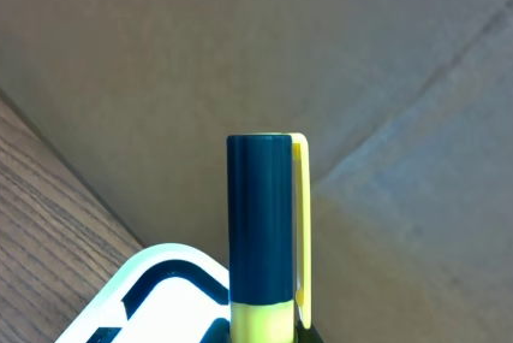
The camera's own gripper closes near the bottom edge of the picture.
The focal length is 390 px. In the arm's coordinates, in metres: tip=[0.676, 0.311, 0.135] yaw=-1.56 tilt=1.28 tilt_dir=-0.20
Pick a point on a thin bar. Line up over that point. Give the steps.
Thin bar: pixel (262, 223)
Going straight down, the gripper lands: below the picture
Offset right in the picture ~ -0.021 m
Offset up in the picture ~ 0.008 m
Picture right, in the arm's axes = (cos(yaw), sin(yaw)) = (cos(-1.56), sin(-1.56)) = (0.011, -1.000)
Picture up, in the arm's axes = (-sin(yaw), cos(yaw)) = (1.000, 0.011)
Move = offset right * picture right + offset up * picture up = -0.021 * (0.011, -1.000) + 0.008 * (1.000, 0.011) = (0.008, 0.021) m
Target = tip + move = (0.676, 0.311) + (0.008, 0.021) = (0.684, 0.332) m
Length of the move = sqrt(0.008**2 + 0.021**2) = 0.022 m
Lined up before moving (within 0.02 m)? 0.022 >= 0.02, so no
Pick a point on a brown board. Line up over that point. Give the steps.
Brown board: pixel (464, 163)
Going straight down, the gripper lands: below the picture
Offset right in the picture ~ 0.064 m
Offset up in the picture ~ 0.072 m
Picture right, in the arm's axes = (cos(yaw), sin(yaw)) = (cos(-1.56), sin(-1.56)) = (0.011, -1.000)
Picture up, in the arm's axes = (-sin(yaw), cos(yaw)) = (1.000, 0.011)
Move = offset right * picture right + offset up * picture up = 0.064 * (0.011, -1.000) + 0.072 * (1.000, 0.011) = (0.073, -0.063) m
Target = tip + move = (0.676, 0.311) + (0.073, -0.063) = (0.749, 0.248) m
Length of the move = sqrt(0.073**2 + (-0.063)**2) = 0.096 m
Lined up before moving (within 0.02 m)? 0.096 >= 0.02, so no
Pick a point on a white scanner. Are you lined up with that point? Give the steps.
White scanner: pixel (127, 331)
Going straight down, the gripper lands: below the picture
Offset right in the picture ~ -0.021 m
Offset up in the picture ~ 0.015 m
Picture right, in the arm's axes = (cos(yaw), sin(yaw)) = (cos(-1.56), sin(-1.56)) = (0.011, -1.000)
Picture up, in the arm's axes = (-sin(yaw), cos(yaw)) = (1.000, 0.011)
Move = offset right * picture right + offset up * picture up = -0.021 * (0.011, -1.000) + 0.015 * (1.000, 0.011) = (0.015, 0.021) m
Target = tip + move = (0.676, 0.311) + (0.015, 0.021) = (0.691, 0.332) m
Length of the move = sqrt(0.015**2 + 0.021**2) = 0.026 m
Lined up (within 0.02 m)? 0.026 >= 0.02, so no
